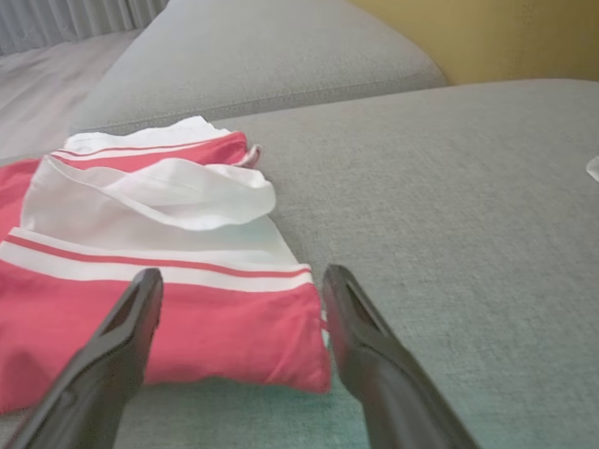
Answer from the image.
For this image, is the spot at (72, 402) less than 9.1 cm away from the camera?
yep

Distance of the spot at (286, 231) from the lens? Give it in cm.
21 cm

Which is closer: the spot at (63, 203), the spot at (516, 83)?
the spot at (63, 203)

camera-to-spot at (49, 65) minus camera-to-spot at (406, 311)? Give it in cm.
236 cm

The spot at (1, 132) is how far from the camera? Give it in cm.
155 cm

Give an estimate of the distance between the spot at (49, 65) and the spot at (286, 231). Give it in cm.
306 cm

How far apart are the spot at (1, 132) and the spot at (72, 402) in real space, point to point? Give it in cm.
198 cm

